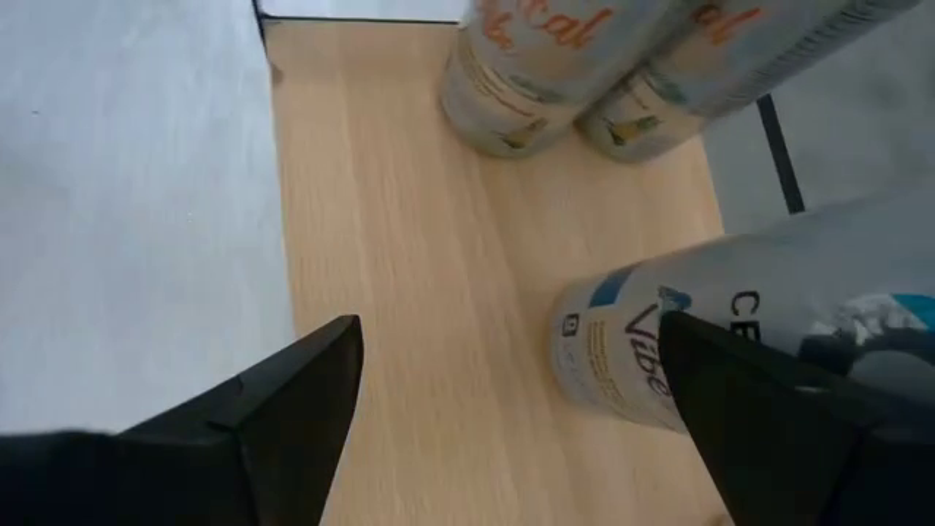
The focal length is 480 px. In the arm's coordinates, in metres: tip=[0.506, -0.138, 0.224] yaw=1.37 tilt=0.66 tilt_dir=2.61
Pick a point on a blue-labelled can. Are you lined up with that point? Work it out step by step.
Blue-labelled can: at (643, 358)
Spot straight below the gripper: (446, 360)
Error right in the image ~ 0.041 m
Error up in the image ~ -0.003 m
Image right, in the arm's axes = (cos(yaw), sin(yaw)) = (cos(1.37), sin(1.37)) = (0.199, 0.980)
Image up, in the arm's axes = (-sin(yaw), cos(yaw)) = (-0.980, 0.199)
Move = error right * image right + error up * image up = 0.041 * (0.199, 0.980) + (-0.003) * (-0.980, 0.199) = (0.011, 0.040) m
Target = tip + move = (0.506, -0.138) + (0.011, 0.040) = (0.517, -0.098) m
Distance to move = sqrt(0.011**2 + 0.040**2) = 0.041 m
Lined up (within 0.02 m)? 0.041 >= 0.02, so no
